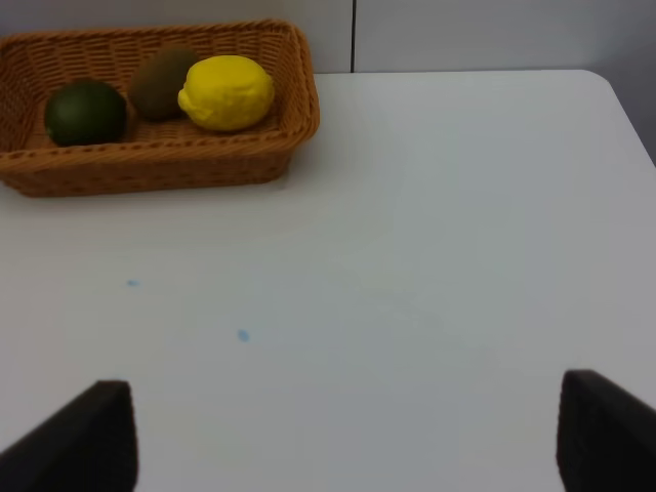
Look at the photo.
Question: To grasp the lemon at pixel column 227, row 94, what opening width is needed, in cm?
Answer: 8.3

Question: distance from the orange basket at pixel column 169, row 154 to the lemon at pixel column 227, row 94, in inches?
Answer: 3.7

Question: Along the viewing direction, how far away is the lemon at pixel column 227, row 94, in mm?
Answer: 540

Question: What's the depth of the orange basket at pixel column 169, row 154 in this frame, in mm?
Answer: 478

